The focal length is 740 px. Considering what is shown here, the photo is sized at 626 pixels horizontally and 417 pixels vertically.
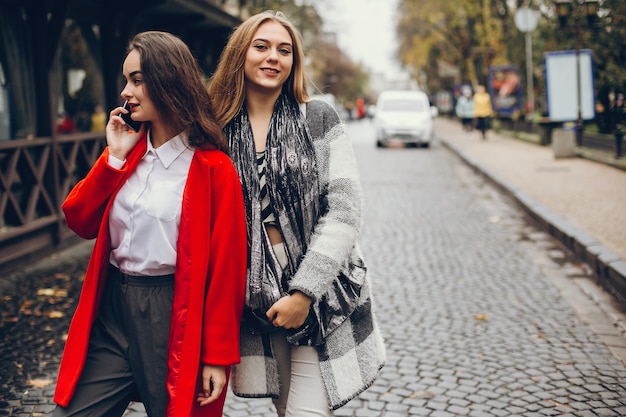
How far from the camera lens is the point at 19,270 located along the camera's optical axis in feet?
24.3

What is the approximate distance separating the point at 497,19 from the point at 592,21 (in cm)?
1575

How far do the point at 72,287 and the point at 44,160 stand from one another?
8.11ft

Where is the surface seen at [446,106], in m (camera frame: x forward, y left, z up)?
(60.59, -10.88, 8.31)

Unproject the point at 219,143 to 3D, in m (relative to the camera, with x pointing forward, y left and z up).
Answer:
(2.23, 0.28, 0.19)

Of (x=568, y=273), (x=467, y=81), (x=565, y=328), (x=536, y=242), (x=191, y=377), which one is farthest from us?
(x=467, y=81)

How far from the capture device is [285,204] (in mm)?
2295

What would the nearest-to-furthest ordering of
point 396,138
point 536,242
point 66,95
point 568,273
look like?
point 568,273 → point 536,242 → point 66,95 → point 396,138

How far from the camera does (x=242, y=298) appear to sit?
2.21 m

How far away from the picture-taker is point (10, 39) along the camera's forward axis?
8.48 m

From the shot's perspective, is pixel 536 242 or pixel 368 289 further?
pixel 536 242

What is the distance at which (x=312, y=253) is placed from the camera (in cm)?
225

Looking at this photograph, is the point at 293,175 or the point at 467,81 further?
the point at 467,81

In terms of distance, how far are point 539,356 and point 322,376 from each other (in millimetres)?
2757

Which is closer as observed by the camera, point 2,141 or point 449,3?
point 2,141

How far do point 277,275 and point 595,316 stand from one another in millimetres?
4003

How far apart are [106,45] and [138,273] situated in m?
8.60

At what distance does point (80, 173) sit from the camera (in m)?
10.4

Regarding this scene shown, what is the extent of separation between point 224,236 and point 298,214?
11.0 inches

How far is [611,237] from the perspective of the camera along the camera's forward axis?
24.6 feet

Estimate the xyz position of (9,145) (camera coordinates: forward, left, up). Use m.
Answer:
(7.79, 3.18, 0.66)

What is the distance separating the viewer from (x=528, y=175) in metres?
14.0

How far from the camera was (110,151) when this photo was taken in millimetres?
2201
